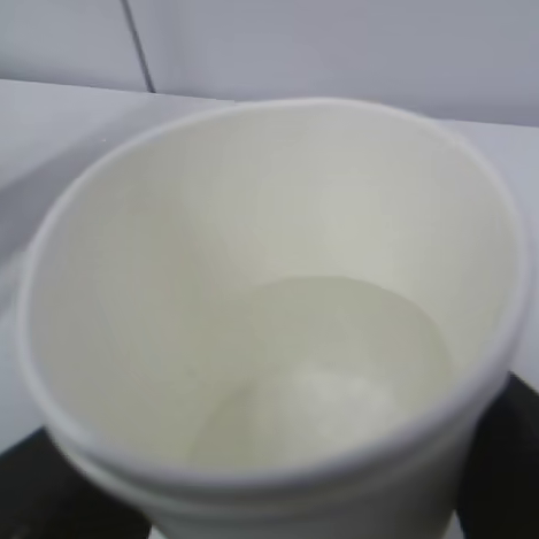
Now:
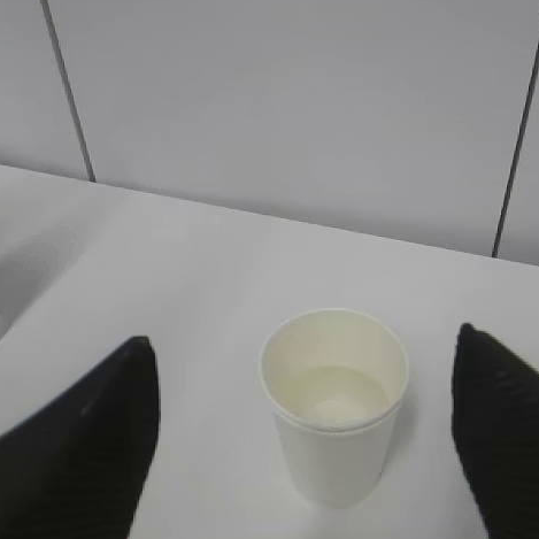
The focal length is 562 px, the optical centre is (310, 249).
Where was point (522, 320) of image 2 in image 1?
out of view
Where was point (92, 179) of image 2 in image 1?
[150, 90]
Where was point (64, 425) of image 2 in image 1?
on the gripper
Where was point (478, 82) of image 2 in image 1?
out of view
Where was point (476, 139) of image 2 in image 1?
out of view
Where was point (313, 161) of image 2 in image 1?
[444, 10]
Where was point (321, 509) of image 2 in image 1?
out of view
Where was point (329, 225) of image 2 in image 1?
[467, 120]
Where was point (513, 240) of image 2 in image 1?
out of view
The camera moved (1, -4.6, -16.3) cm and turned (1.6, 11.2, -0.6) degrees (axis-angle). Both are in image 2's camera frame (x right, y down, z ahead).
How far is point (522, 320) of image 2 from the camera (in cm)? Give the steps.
In image 1: out of view, so can't triangulate
Depth ≈ 41.3 cm
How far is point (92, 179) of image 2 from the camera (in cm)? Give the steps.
In image 1: (150, 90)
Lens distortion: small
Without the rotation = (150, 90) rotated by (-1.6, -11.2, 0.6) degrees = (26, 93)
Disparity in y = 93 - 179 = -86 px
Pixels from centre = 93 - 249 = -156 px
Depth = (focal length · move down - pixels from centre · move ahead) / disparity = (562 · (-4.6) - (-156) · (-16.3)) / (-86) = (-2585.2 - 2542.8) / (-86) = -5128 / (-86) = 59.6 cm
